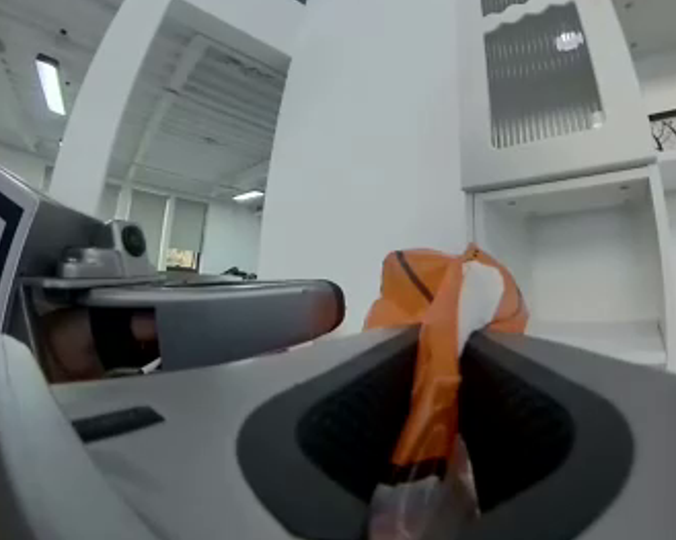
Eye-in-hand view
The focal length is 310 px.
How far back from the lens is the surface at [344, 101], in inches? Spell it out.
Forty-seven inches.
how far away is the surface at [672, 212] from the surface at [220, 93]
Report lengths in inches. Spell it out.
One hundred eighteen inches.
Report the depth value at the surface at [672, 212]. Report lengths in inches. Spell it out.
Fourteen inches.
